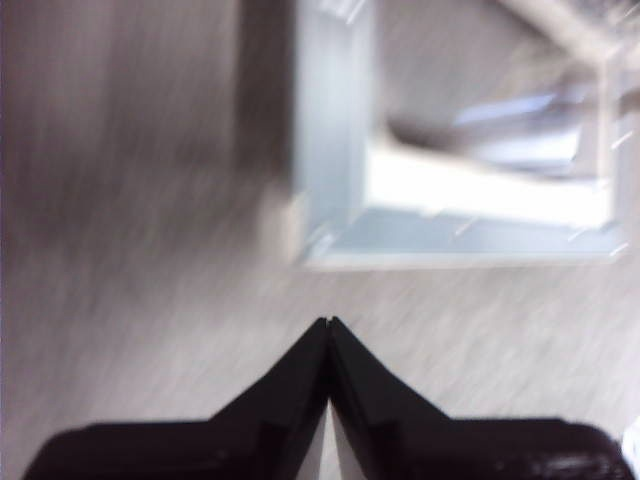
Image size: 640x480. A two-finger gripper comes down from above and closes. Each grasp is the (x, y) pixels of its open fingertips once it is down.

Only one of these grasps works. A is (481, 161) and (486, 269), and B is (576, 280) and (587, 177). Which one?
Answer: A

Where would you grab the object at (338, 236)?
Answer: [[470, 273], [481, 159]]

